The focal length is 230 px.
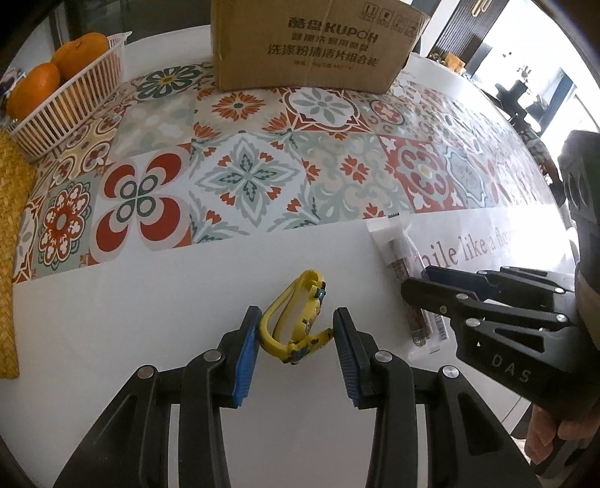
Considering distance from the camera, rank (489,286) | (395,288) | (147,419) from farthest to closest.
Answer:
1. (395,288)
2. (489,286)
3. (147,419)

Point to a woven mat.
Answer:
(11,233)

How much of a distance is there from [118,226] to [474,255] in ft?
1.069

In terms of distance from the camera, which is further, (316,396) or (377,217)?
(377,217)

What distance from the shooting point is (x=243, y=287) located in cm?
14.0

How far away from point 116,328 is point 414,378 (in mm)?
170

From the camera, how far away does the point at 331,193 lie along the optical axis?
0.577ft

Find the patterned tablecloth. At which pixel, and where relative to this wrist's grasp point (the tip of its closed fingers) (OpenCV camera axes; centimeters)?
(244, 176), offset (-4.1, -9.5, 3.7)

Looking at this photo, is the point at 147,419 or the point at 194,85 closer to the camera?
the point at 147,419

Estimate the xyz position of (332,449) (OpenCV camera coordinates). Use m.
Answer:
(0.023, 0.129, 0.113)

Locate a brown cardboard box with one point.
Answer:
(311, 45)

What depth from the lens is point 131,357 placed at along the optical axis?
110 millimetres

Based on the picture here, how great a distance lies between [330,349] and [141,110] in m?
0.299

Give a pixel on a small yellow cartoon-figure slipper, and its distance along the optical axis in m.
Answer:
(296, 323), 0.106 m

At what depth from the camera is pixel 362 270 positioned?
159mm

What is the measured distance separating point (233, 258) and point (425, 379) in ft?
0.413

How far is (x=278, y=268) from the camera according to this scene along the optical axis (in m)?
0.148

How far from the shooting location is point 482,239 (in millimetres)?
201

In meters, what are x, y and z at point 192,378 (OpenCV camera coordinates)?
(-0.034, 0.040, 0.062)

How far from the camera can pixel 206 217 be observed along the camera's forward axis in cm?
15.1

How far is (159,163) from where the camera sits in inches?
6.24
